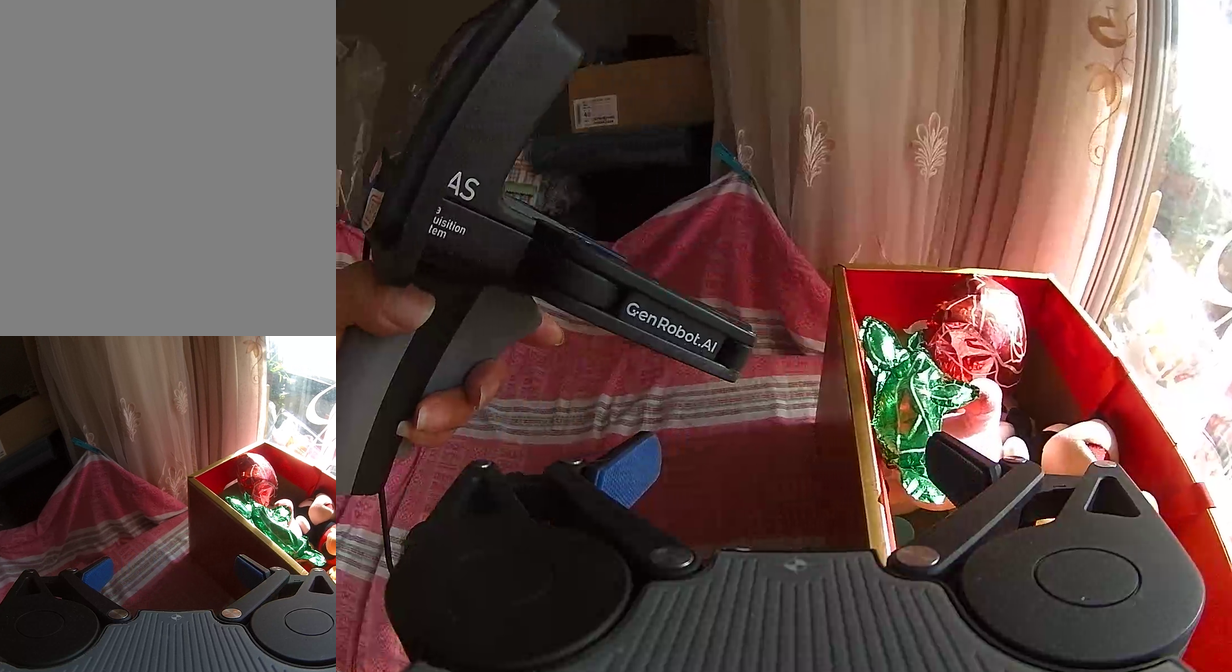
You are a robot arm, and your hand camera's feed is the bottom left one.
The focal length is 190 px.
Q1. Can you tell me which is farther away, the red foil balloon located at x=256, y=478 or the pink striped cloth located at x=95, y=517?
A1. Of the red foil balloon located at x=256, y=478 and the pink striped cloth located at x=95, y=517, the more distant from the viewpoint is the pink striped cloth.

Q2. Estimate how far from the lens the Mickey plush located at x=327, y=522 is. Answer in centimetres. A rough figure will do.
A2. The Mickey plush located at x=327, y=522 appears at a camera distance of 28 cm.

Q3. Give me the range from the camera to the spot at pixel x=260, y=509. Answer in centimetres. A rough figure will do.
A3. Relative to the camera, the spot at pixel x=260, y=509 sits at a depth of 29 cm.

Q4. How far is the red foil balloon located at x=256, y=478 away from the Mickey plush located at x=327, y=522 in centimetres? A rough figure will do.
A4. Measured in 3D, the distance from the red foil balloon located at x=256, y=478 to the Mickey plush located at x=327, y=522 is 18 cm.

